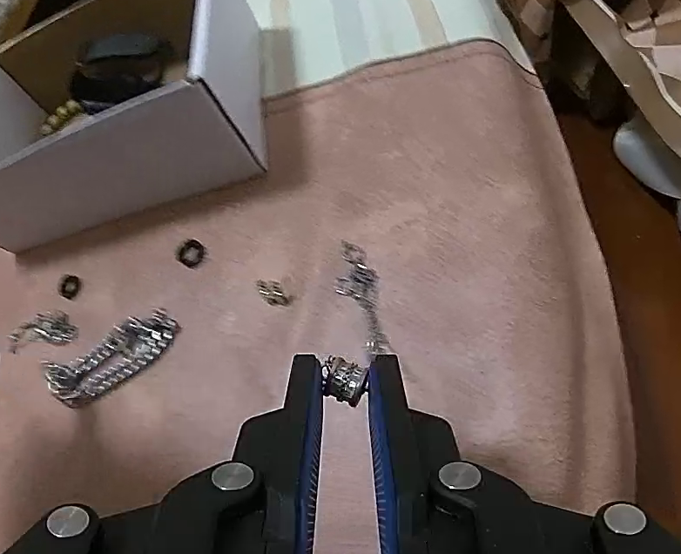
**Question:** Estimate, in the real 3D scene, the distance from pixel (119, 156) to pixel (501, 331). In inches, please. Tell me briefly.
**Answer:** Pixel (119, 156) and pixel (501, 331) sit about 7.3 in from each other.

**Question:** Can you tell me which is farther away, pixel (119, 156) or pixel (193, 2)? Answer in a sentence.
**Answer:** Looking at pixel (119, 156) and pixel (193, 2), the one further back is pixel (193, 2).

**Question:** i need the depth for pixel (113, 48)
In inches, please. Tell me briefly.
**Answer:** Along the camera's viewing axis, pixel (113, 48) is 10.5 in out.

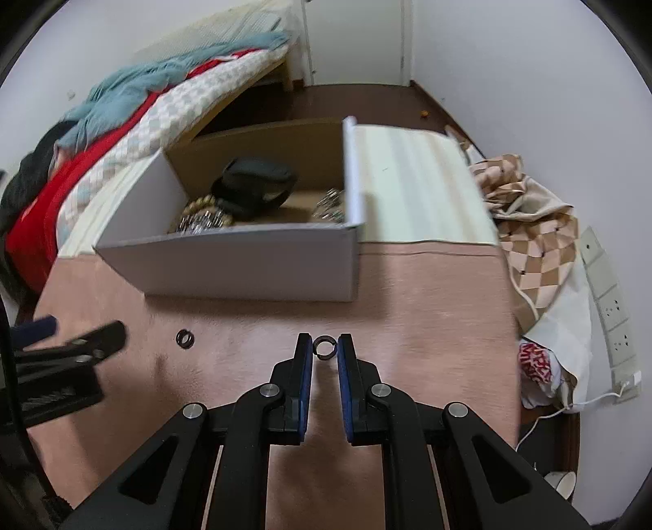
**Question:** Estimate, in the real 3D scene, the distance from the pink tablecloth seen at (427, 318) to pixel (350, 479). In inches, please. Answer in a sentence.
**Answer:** The pink tablecloth seen at (427, 318) and pixel (350, 479) sit about 4.4 in from each other.

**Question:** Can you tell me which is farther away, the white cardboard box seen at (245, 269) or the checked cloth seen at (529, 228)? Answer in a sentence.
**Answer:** Looking at the white cardboard box seen at (245, 269) and the checked cloth seen at (529, 228), the one further back is the checked cloth.

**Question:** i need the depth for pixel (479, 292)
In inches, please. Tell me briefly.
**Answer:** Along the camera's viewing axis, pixel (479, 292) is 6.2 in out.

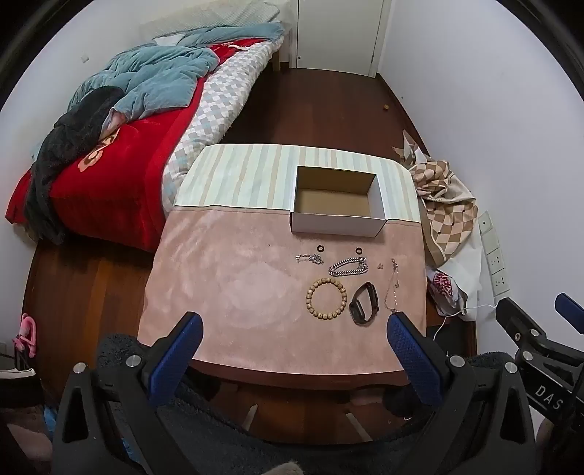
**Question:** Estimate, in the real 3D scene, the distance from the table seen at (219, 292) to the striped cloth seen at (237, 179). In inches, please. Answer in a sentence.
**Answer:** The table seen at (219, 292) and the striped cloth seen at (237, 179) sit about 10.9 in from each other.

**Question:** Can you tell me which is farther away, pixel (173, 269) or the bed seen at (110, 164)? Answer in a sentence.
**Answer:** Looking at pixel (173, 269) and the bed seen at (110, 164), the one further back is the bed seen at (110, 164).

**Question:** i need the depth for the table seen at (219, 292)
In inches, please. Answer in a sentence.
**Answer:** Along the camera's viewing axis, the table seen at (219, 292) is 15.7 in out.

